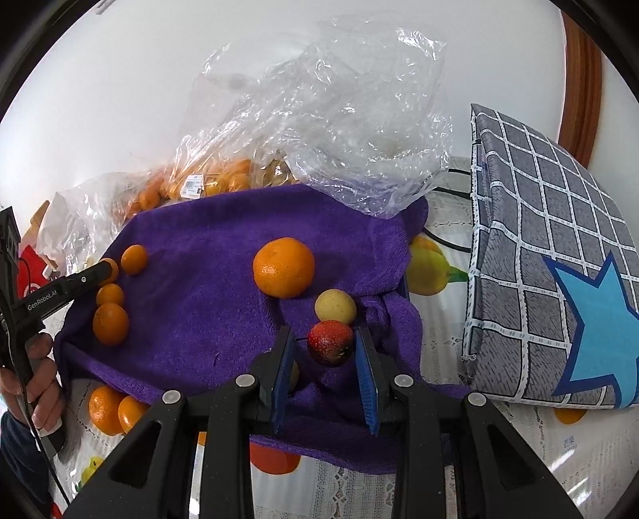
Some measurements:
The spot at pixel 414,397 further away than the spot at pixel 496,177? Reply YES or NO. NO
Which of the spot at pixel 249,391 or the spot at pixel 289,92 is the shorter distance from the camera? the spot at pixel 249,391
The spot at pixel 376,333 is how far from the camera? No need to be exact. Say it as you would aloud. fourteen centimetres
